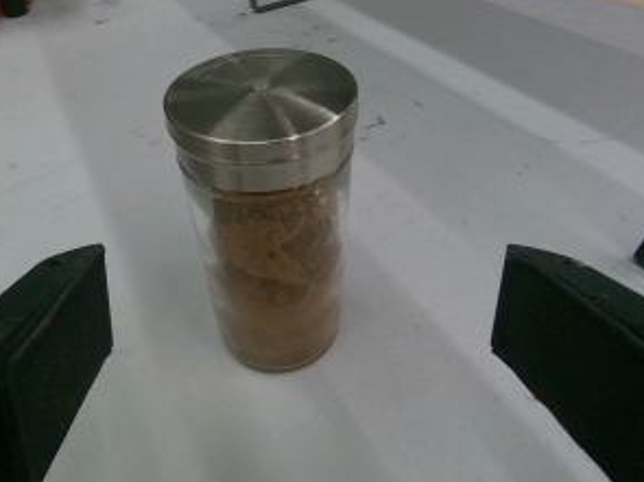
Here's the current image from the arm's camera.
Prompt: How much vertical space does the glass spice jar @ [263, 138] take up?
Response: 4.0 inches

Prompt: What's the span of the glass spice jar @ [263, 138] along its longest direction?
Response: 4.1 inches

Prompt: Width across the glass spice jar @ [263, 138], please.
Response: 1.7 inches

